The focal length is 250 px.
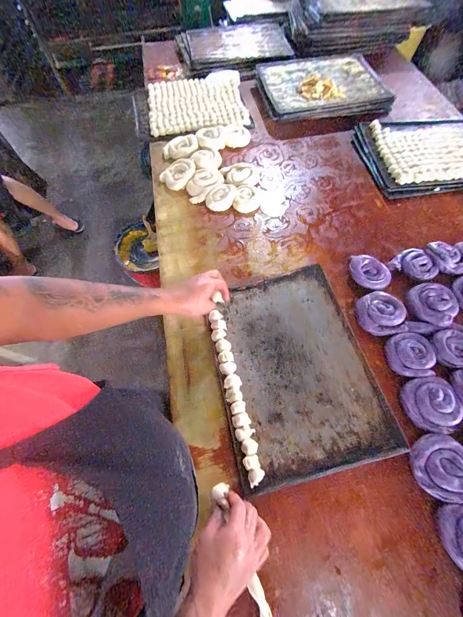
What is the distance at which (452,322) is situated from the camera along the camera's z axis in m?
0.610

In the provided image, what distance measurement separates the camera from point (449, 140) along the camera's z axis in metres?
0.879

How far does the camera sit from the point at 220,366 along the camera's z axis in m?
0.569

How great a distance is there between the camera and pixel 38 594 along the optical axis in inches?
6.07

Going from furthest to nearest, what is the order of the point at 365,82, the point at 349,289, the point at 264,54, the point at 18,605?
the point at 264,54
the point at 365,82
the point at 349,289
the point at 18,605

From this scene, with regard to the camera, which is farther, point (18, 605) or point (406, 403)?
point (406, 403)

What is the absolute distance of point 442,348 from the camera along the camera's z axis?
0.593 meters

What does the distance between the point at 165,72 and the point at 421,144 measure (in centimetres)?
112.6

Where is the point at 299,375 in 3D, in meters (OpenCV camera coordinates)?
(0.146, 0.145, 0.550)

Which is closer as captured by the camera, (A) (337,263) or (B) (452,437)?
(B) (452,437)

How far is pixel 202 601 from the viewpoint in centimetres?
34.1

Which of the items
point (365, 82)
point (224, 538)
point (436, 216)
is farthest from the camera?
point (365, 82)

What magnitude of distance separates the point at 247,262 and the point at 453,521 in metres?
0.665

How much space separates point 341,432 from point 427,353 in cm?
28.2

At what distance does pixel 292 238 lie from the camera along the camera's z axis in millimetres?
764

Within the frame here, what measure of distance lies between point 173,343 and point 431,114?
4.400ft

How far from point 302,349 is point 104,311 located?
1.330ft

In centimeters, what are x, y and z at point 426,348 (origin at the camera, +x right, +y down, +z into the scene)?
(45.1, 9.3, 59.0)

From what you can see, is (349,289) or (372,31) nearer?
(349,289)

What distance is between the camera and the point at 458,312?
2.042 feet

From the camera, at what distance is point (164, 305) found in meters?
0.491

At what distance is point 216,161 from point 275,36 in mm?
831

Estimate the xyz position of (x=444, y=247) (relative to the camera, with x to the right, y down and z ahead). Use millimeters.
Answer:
(586, -167, 704)
